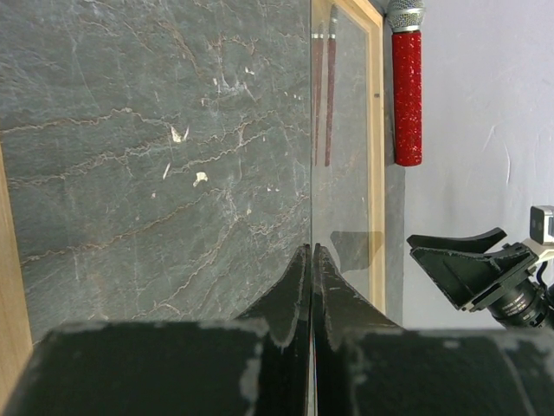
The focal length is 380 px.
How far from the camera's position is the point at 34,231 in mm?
130

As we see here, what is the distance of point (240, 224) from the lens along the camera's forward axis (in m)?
0.225

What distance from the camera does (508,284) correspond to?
37.1cm

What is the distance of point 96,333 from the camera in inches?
1.39

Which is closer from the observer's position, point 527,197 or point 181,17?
point 181,17

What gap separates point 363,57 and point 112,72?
12.75 inches

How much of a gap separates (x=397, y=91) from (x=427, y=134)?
6.69 inches

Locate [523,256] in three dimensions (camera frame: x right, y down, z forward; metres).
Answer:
(0.260, 0.051, 0.368)

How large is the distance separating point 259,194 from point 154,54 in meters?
0.102

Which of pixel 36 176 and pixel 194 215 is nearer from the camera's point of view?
pixel 36 176

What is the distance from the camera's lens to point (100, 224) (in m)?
0.150

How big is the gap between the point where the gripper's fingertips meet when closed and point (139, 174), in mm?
81

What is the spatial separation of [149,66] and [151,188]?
0.052 m

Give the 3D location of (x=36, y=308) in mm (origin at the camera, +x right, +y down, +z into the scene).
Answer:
(-78, 33, 131)

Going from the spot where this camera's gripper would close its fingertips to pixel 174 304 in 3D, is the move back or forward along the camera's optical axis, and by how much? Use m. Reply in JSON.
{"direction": "forward", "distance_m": 0.035}

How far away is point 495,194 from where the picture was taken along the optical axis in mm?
596

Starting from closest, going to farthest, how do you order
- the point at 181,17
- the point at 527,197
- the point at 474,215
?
1. the point at 181,17
2. the point at 527,197
3. the point at 474,215

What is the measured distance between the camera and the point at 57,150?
13.5 centimetres

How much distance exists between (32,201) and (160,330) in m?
0.117

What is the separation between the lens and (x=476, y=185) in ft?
2.000

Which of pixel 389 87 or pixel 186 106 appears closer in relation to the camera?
pixel 186 106

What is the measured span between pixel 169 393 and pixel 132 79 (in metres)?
0.154

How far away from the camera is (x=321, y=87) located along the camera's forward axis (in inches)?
12.54

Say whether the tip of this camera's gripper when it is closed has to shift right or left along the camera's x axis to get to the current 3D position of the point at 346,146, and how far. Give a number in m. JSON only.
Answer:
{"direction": "right", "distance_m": 0.056}

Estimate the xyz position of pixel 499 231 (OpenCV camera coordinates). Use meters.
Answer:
(0.283, 0.030, 0.448)

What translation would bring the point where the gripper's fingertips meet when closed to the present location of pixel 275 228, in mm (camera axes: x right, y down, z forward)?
(-15, -5, 111)

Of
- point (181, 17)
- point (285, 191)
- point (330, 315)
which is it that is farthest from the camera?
point (285, 191)
